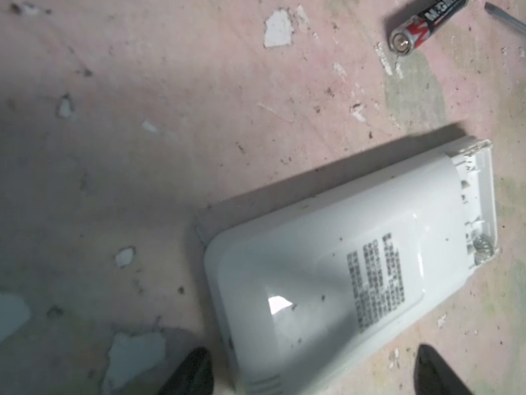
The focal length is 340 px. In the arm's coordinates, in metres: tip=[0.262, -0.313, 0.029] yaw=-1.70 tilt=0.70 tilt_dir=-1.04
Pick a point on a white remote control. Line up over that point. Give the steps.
White remote control: pixel (336, 253)
Spot straight below the gripper: (302, 359)
Error right in the picture ≈ 0.012 m
Error up in the picture ≈ 0.026 m
Picture right, in the arm's axes = (cos(yaw), sin(yaw)) = (cos(-1.70), sin(-1.70)) = (-0.129, -0.992)
Picture up, in the arm's axes = (-sin(yaw), cos(yaw)) = (0.992, -0.129)
Move = error right × picture right + error up × picture up = 0.012 × (-0.129, -0.992) + 0.026 × (0.992, -0.129) = (0.024, -0.015) m
Goal = tip + move = (0.262, -0.313) + (0.024, -0.015) = (0.286, -0.328) m
Distance to move = √(0.024² + (-0.015)²) = 0.028 m
Lined up before the move (within 0.02 m)? 0.028 ≥ 0.02, so no
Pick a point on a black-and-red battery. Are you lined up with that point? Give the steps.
Black-and-red battery: pixel (428, 16)
Spot straight below the gripper: (302, 359)
Error right in the picture ≈ 0.060 m
Error up in the picture ≈ 0.102 m
Picture right, in the arm's axes = (cos(yaw), sin(yaw)) = (cos(-1.70), sin(-1.70)) = (-0.129, -0.992)
Picture up, in the arm's axes = (-sin(yaw), cos(yaw)) = (0.992, -0.129)
Move = error right × picture right + error up × picture up = 0.060 × (-0.129, -0.992) + 0.102 × (0.992, -0.129) = (0.093, -0.073) m
Goal = tip + move = (0.262, -0.313) + (0.093, -0.073) = (0.355, -0.386) m
Distance to move = √(0.093² + (-0.073)²) = 0.118 m
Lined up (within 0.02 m)? 0.118 ≥ 0.02, so no
